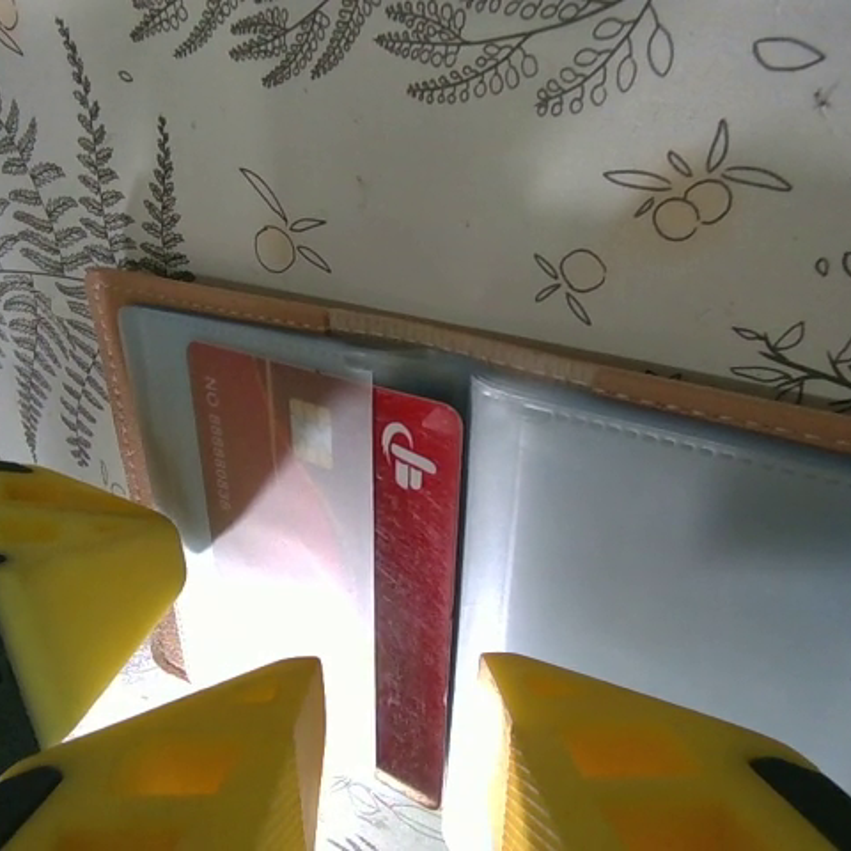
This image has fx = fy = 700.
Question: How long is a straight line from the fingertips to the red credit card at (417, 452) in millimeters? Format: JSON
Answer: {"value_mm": 34}

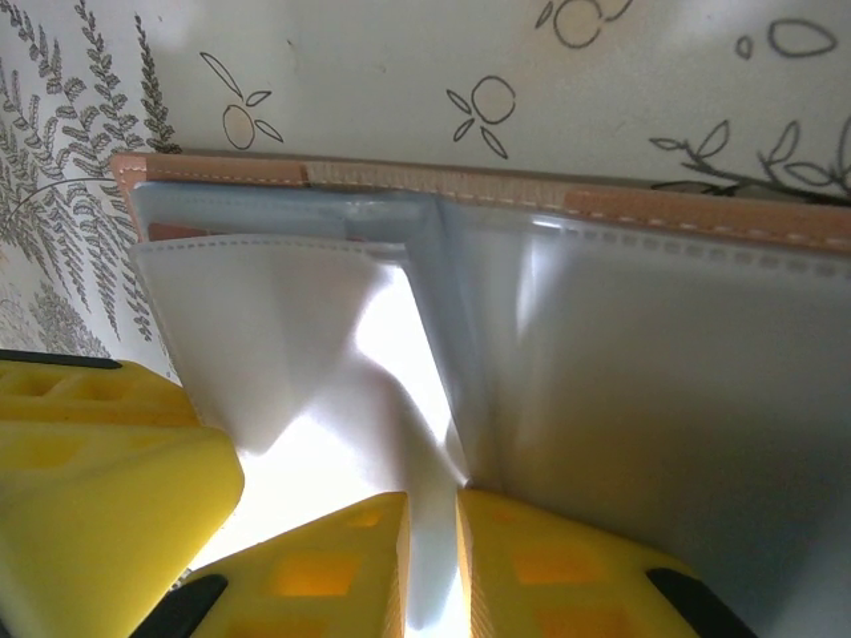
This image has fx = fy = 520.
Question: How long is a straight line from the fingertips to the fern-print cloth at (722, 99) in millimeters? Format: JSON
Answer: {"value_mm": 77}

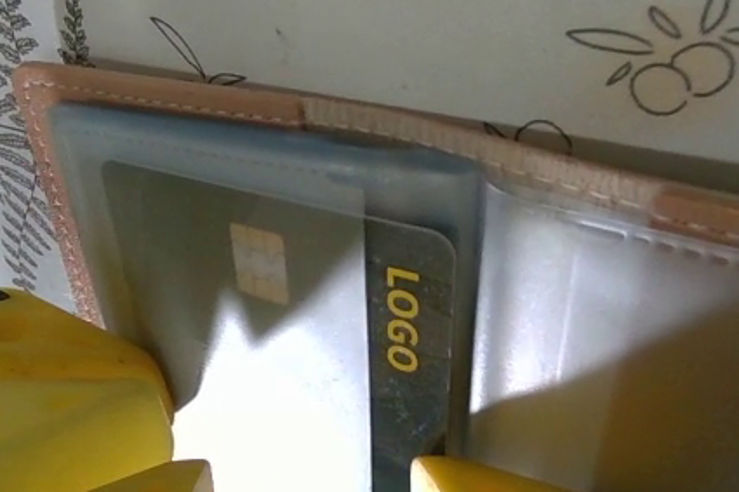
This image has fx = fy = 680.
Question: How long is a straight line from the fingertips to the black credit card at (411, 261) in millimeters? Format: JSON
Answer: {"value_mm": 35}

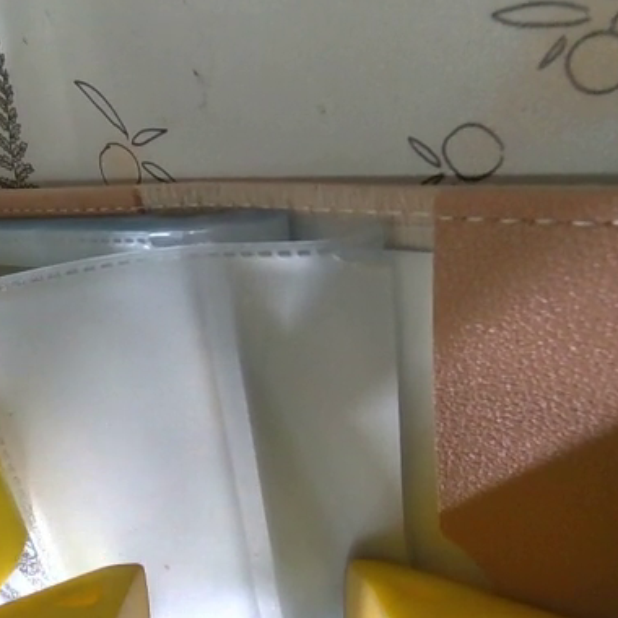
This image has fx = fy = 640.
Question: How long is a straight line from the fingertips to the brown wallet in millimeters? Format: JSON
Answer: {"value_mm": 62}

